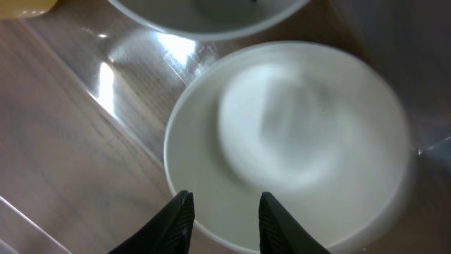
Input: how far is the white bowl at (198, 20) away from the gripper tips
Give it in mm. Roughly is fine.
Output: 111mm
